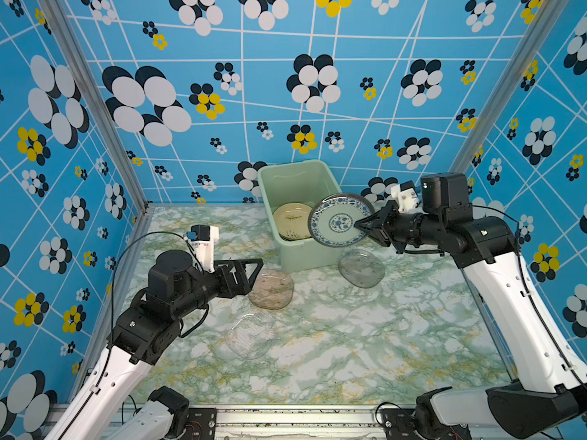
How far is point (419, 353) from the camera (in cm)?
86.6
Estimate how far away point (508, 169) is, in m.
0.901
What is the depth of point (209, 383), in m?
0.818
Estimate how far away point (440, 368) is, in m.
0.840
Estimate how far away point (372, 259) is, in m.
1.053
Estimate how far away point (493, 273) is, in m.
0.432
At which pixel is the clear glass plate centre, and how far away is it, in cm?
(252, 335), 89.8 cm
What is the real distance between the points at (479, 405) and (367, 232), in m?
0.346
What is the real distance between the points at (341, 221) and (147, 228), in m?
0.777
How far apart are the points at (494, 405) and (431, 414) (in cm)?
23.3
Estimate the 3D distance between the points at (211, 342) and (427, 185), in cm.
69.4
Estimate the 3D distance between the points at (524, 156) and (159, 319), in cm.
100.2
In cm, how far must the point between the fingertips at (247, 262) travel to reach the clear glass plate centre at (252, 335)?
32.8
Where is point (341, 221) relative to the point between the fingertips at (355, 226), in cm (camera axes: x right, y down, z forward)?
-2.8, -1.3, 1.8
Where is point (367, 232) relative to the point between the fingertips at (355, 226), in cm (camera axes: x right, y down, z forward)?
0.9, 1.4, -5.7
